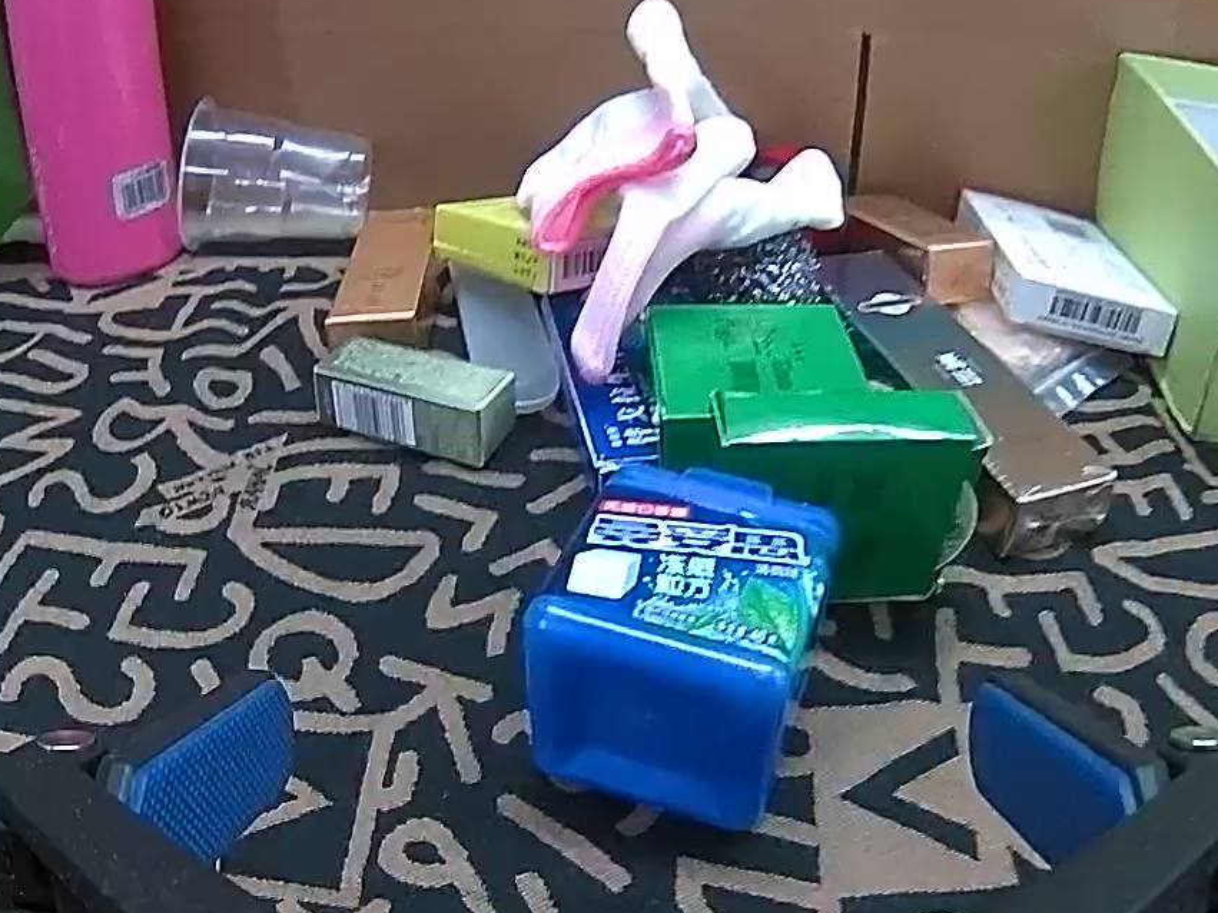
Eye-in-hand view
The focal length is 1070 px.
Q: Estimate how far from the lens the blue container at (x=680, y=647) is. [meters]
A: 0.198
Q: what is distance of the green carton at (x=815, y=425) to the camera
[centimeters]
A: 24.6
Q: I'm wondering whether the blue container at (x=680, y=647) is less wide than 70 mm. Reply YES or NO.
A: YES
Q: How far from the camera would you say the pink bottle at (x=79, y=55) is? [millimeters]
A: 365
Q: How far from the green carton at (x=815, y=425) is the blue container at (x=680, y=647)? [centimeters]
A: 7.1
